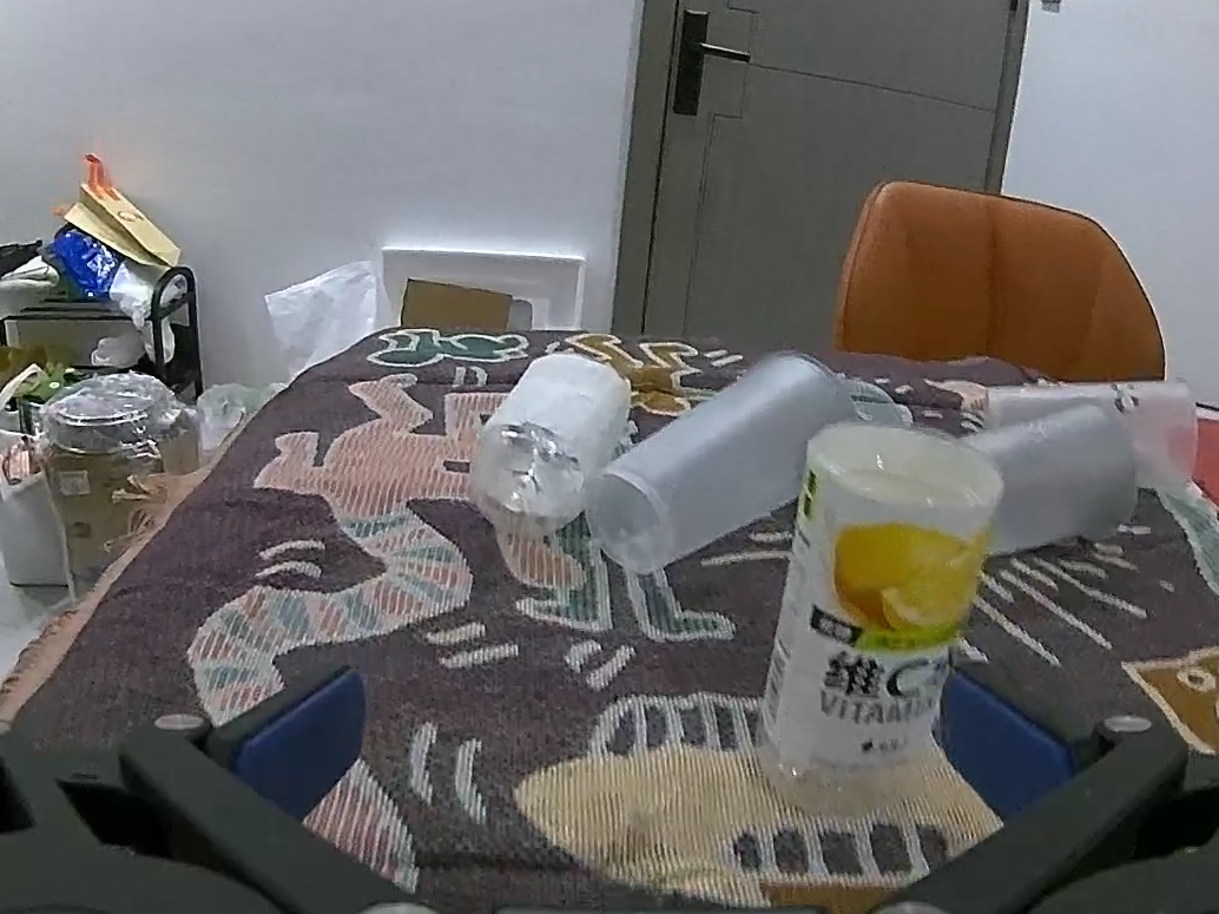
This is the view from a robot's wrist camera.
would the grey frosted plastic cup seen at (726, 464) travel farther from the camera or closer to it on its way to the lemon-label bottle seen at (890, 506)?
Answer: Closer.
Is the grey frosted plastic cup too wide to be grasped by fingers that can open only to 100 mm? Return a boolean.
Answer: False
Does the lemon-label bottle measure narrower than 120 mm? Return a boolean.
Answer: True
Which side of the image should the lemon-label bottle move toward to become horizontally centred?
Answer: Left.
